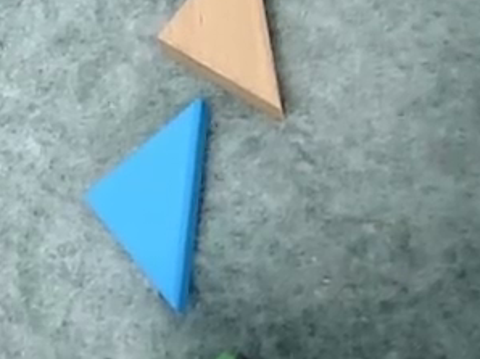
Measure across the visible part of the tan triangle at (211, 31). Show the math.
Actual span ≈ 2.5 cm
Endpoints: (160, 41), (267, 22)
Apparent span = √((267 - 160)² + (41 - 22)²) = 109 px
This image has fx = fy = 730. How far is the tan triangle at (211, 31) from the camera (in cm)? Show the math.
Distance = focal length × actual span / apparent span = 730 × 2.5 / 109 = 16.7 cm
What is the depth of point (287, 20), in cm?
16.8
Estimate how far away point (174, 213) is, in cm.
15.9
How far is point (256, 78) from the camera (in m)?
0.158
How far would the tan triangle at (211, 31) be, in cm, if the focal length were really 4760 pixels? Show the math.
Distance = focal length × actual span / apparent span = 4760 × 2.5 / 109 = 109.2 cm
